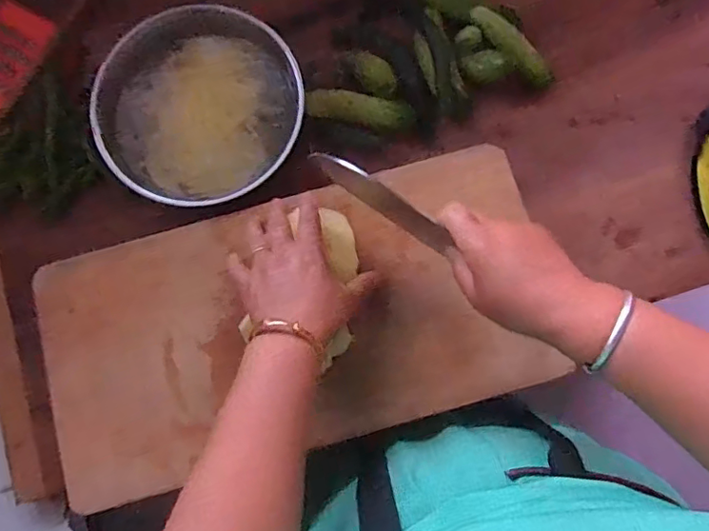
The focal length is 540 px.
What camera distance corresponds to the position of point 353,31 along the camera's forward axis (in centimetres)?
62.0

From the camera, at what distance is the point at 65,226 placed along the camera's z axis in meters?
0.607

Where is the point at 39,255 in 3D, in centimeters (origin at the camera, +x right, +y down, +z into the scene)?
(-33.7, -1.1, 60.0)

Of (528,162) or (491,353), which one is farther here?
(528,162)

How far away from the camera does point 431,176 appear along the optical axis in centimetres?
53.0

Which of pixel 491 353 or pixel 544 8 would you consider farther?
pixel 544 8

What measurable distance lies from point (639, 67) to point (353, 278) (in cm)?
41.1

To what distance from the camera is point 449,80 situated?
569 mm

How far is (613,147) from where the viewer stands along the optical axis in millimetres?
595

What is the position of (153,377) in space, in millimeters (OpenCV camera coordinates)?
(-186, 104, 514)

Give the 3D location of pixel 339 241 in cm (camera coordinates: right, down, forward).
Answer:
(-1.4, -2.3, 50.9)

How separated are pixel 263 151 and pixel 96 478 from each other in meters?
0.346

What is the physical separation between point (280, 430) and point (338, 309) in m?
0.114

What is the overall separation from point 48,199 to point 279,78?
0.932 ft

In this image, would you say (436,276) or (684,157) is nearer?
(436,276)

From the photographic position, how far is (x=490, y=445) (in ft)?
1.443

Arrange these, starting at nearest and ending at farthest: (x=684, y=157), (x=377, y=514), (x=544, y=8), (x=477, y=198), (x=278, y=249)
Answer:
(x=377, y=514)
(x=278, y=249)
(x=477, y=198)
(x=684, y=157)
(x=544, y=8)

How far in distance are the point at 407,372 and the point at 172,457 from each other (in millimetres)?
225

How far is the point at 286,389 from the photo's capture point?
0.382 m

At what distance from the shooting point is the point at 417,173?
53.0 cm

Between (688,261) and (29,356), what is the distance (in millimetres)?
703

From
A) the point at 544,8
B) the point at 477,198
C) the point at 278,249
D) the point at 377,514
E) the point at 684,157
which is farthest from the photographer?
the point at 544,8

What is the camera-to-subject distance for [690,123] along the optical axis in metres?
0.588
